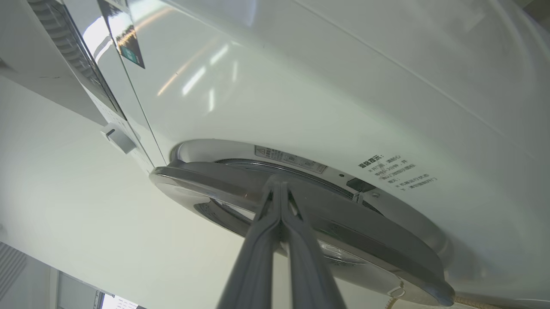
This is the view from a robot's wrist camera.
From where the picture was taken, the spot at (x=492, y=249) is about 18.9 centimeters away.
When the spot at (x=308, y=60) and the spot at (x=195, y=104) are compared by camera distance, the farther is the spot at (x=195, y=104).
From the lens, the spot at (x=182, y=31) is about 12.7 centimeters away.
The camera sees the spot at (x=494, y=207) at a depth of 14.0 centimeters.
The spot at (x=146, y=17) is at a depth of 12.8 centimeters.
